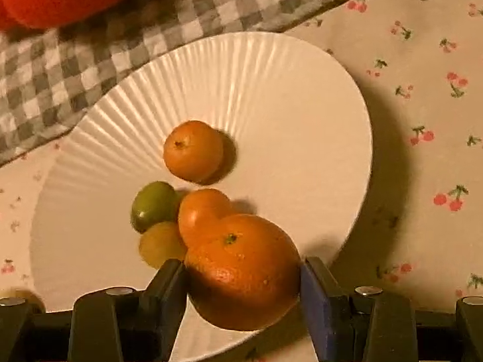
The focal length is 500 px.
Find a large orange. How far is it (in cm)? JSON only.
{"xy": [244, 268], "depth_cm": 13.2}
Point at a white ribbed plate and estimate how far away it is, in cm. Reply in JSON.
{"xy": [292, 113], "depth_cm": 27.6}
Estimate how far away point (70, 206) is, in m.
0.300
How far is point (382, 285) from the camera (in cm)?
21.8
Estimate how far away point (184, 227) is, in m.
0.248
